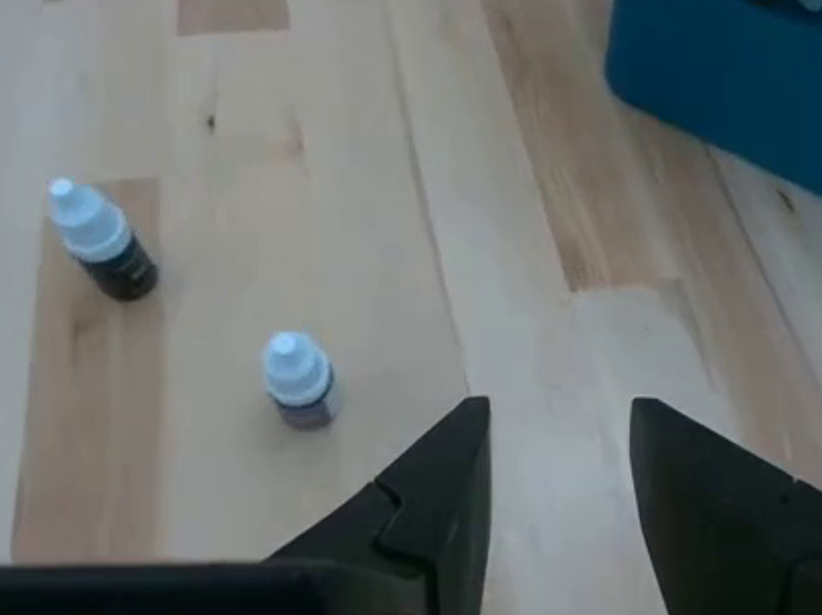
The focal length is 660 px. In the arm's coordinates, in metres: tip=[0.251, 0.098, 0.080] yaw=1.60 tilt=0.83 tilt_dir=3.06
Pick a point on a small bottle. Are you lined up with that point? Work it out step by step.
Small bottle: pixel (296, 363)
Where the gripper would land if it went straight down: (492, 520)
Offset right in the picture ≈ -0.056 m
Offset up in the picture ≈ 0.032 m
Picture right, in the arm's axes = (cos(yaw), sin(yaw)) = (cos(1.60), sin(1.60)) = (-0.029, 1.000)
Picture up, in the arm's axes = (-sin(yaw), cos(yaw)) = (-1.000, -0.029)
Move = offset right × picture right + offset up × picture up = -0.056 × (-0.029, 1.000) + 0.032 × (-1.000, -0.029) = (-0.030, -0.057) m
Goal = tip + move = (0.251, 0.098) + (-0.030, -0.057) = (0.221, 0.041) m
Distance to move = √((-0.030)² + (-0.057)²) = 0.064 m
Lined up (within 0.02 m)? 0.064 ≥ 0.02, so no
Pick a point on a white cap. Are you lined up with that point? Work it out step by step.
White cap: pixel (88, 217)
Where the gripper would land if it went straight down: (492, 520)
Offset right in the picture ≈ -0.120 m
Offset up in the picture ≈ 0.073 m
Picture right, in the arm's axes = (cos(yaw), sin(yaw)) = (cos(1.60), sin(1.60)) = (-0.029, 1.000)
Picture up, in the arm's axes = (-sin(yaw), cos(yaw)) = (-1.000, -0.029)
Move = offset right × picture right + offset up × picture up = -0.120 × (-0.029, 1.000) + 0.073 × (-1.000, -0.029) = (-0.070, -0.122) m
Goal = tip + move = (0.251, 0.098) + (-0.070, -0.122) = (0.181, -0.024) m
Distance to move = √((-0.070)² + (-0.122)²) = 0.141 m
Lined up (within 0.02 m)? 0.141 ≥ 0.02, so no
